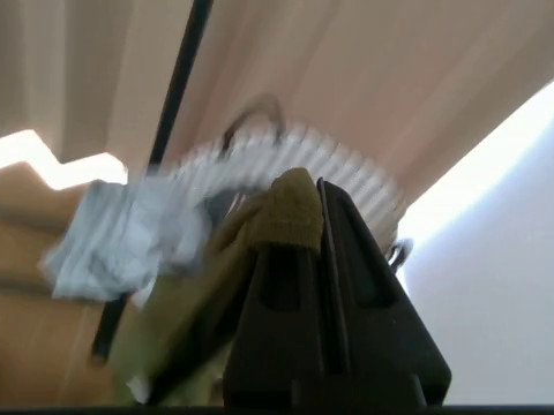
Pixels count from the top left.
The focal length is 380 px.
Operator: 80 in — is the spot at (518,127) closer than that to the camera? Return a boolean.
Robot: true
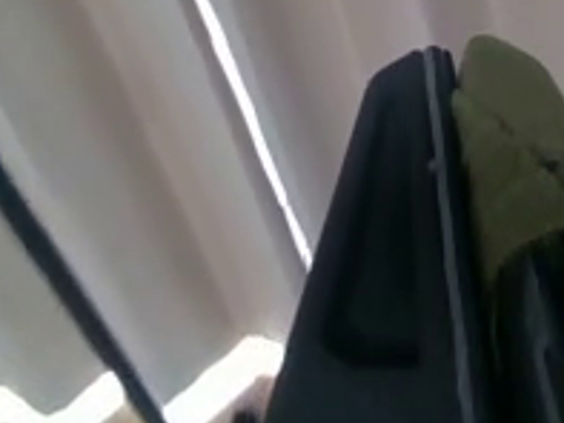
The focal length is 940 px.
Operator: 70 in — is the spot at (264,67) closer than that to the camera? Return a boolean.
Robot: true
